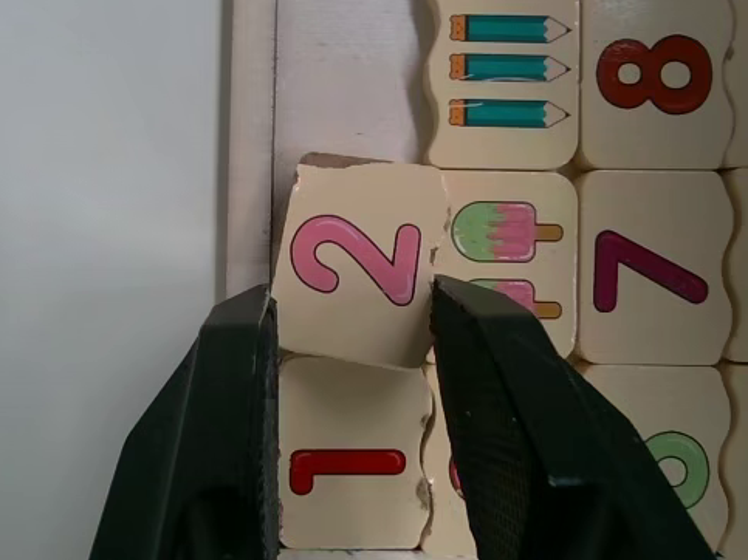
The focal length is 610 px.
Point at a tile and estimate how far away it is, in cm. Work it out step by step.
Position in the image: (655, 33)
Edges: (585, 72), (723, 74)
Apparent size = sqrt((723 - 585)**2 + (74 - 72)**2) = 138 px
True size ~ 2.6 cm
Depth = focal length * true size / apparent size = 610 * 2.6 / 138 = 11.5 cm
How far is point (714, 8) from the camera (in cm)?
11.2
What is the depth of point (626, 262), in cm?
11.2
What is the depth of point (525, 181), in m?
0.112
